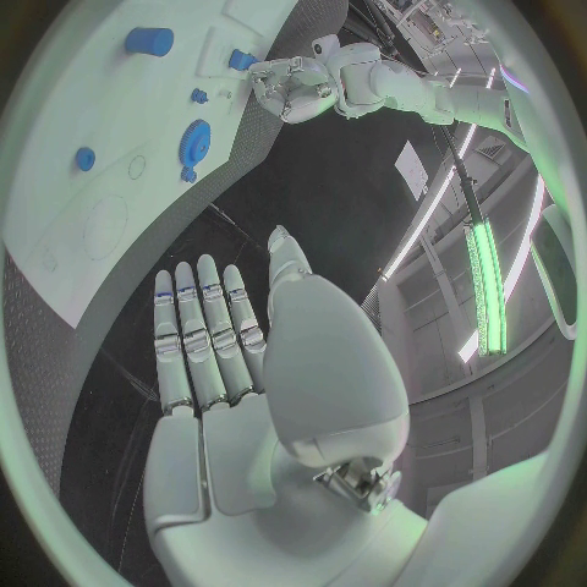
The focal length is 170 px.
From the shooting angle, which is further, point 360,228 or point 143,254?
point 360,228

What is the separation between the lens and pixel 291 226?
103.8cm

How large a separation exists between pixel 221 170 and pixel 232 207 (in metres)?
0.697

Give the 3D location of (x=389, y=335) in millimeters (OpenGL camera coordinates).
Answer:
(1411, -473, -2015)

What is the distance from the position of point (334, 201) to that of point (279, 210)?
358mm

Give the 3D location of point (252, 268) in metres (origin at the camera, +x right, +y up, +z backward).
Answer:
(-0.220, 0.124, -1.011)

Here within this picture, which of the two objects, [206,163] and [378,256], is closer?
[206,163]

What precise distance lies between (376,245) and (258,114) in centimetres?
104.5

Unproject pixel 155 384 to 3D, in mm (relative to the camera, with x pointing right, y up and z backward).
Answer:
(-557, -309, -523)

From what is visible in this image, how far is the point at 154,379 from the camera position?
525mm

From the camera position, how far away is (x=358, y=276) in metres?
1.178

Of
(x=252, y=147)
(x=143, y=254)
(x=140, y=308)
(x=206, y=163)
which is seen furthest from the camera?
(x=140, y=308)

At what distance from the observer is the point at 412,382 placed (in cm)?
206.6

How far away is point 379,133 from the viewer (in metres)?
0.780

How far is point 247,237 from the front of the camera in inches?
41.80

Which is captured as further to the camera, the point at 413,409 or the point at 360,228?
the point at 413,409

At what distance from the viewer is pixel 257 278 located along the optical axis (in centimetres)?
101.4

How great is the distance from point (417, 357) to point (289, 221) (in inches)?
109.50

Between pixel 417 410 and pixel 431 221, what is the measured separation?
252.0 centimetres

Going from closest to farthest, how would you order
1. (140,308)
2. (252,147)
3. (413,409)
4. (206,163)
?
(206,163) → (252,147) → (140,308) → (413,409)

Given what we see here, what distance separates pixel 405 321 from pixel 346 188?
8.275 feet

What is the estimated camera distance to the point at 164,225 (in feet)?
0.771

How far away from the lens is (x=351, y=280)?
1.188 metres
